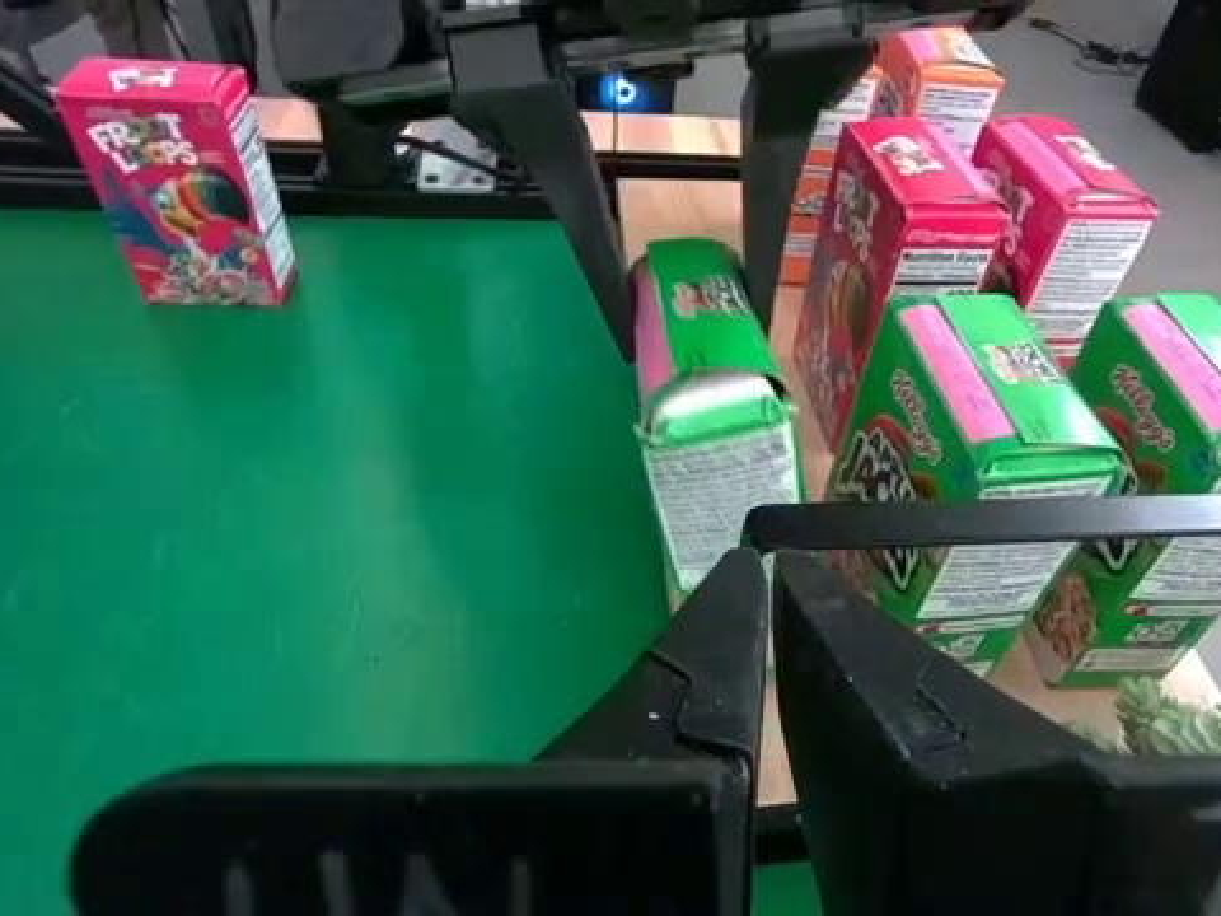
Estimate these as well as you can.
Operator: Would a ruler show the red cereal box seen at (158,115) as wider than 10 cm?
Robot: No.
